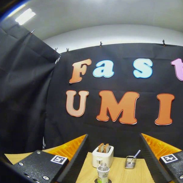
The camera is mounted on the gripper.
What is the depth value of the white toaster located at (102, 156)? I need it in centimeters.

Around 49.5 cm

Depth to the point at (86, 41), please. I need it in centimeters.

Around 205.6 cm

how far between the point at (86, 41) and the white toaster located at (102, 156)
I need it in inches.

Around 94.5 in

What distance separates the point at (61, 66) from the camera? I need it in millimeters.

Around 1416 mm

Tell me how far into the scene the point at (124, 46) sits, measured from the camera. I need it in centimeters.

Around 101.3 cm

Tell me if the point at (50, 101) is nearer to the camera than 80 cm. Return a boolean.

False

